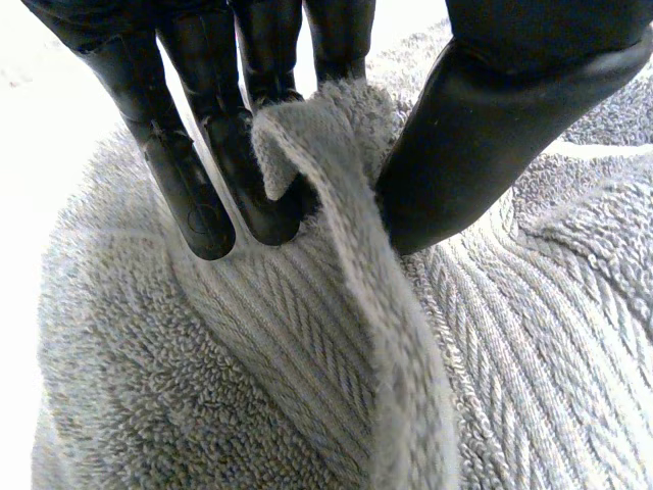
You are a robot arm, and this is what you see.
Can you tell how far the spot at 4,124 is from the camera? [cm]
Approximately 35.9 centimetres
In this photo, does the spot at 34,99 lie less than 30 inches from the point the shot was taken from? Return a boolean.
True
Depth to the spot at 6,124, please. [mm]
Approximately 357 millimetres
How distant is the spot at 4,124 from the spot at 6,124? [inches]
Approximately 0.1 inches
